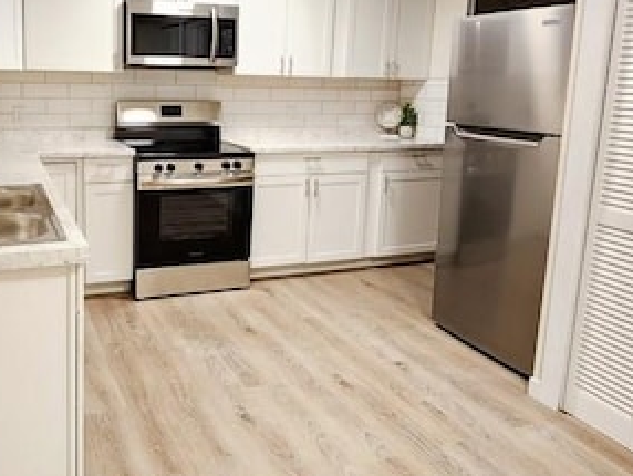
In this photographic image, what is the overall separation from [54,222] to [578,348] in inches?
83.8

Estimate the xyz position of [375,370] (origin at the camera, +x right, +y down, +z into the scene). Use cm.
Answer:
(23, 59, 286)

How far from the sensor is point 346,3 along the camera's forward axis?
3877mm

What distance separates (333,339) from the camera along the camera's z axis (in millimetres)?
3125

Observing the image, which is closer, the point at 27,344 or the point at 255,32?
the point at 27,344

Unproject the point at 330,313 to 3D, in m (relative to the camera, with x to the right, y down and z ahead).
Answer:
(0.04, 0.41, 3.46)

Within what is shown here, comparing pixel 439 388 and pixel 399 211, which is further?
pixel 399 211

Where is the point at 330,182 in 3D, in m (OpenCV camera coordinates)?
(0.06, -0.39, 3.87)

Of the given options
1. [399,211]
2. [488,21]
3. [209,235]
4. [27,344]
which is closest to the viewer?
[27,344]

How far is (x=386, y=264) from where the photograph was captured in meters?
4.40

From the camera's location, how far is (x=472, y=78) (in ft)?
9.48

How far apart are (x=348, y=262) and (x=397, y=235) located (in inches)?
15.8

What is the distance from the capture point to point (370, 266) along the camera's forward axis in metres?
4.32

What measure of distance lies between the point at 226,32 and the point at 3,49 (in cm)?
135

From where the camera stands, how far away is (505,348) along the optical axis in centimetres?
301

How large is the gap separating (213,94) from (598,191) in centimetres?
233

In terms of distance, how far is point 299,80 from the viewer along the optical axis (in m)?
4.15

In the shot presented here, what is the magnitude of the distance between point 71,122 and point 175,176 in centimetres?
85

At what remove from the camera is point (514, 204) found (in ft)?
9.29

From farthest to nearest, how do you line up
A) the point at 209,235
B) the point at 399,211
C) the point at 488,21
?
the point at 399,211
the point at 209,235
the point at 488,21

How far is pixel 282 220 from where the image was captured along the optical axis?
3.73 metres

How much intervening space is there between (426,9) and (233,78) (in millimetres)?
1527

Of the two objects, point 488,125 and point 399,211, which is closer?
point 488,125
